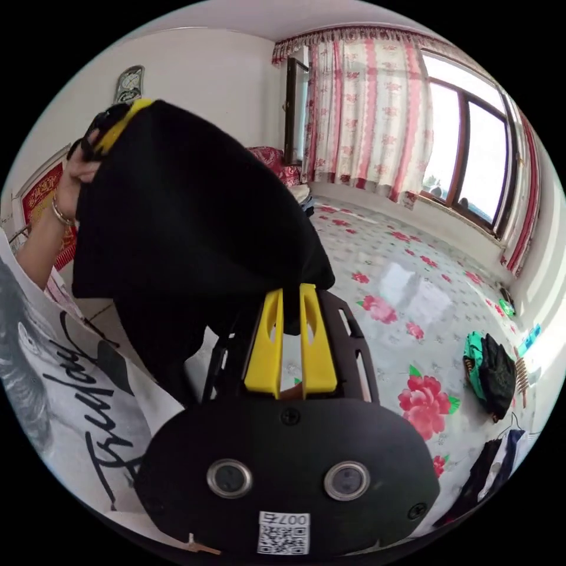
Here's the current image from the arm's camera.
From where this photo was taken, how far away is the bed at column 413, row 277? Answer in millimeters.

764 mm

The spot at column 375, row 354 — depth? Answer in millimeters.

453 mm

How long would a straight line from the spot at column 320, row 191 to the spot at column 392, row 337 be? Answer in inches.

76.1 in

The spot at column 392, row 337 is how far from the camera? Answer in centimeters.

49.9 cm

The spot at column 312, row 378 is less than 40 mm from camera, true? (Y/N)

N

